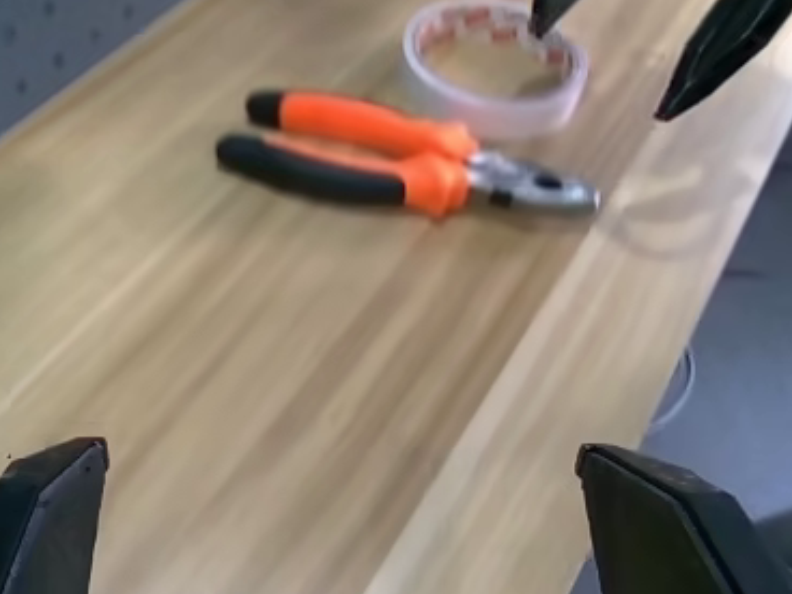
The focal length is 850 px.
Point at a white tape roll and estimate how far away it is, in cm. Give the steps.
Pixel: (493, 20)
Edges: (405, 68), (588, 68)
Span in the image = 588 - 405 = 183 px
Real span ~ 8.6 cm
Depth = focal length * real span / span in the image = 850 * 8.6 / 183 = 39.9 cm
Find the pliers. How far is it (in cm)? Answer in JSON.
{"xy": [437, 166], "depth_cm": 33.8}
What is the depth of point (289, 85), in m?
0.393
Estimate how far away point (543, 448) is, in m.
0.285
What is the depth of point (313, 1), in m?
0.435
